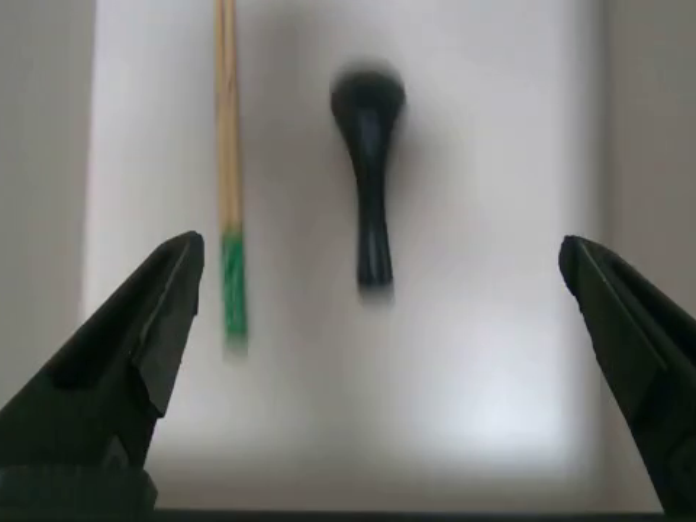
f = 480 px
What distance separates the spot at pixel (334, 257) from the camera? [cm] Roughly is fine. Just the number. 30
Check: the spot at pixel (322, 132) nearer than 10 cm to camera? no
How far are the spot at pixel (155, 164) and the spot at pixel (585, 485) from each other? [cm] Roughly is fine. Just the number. 34
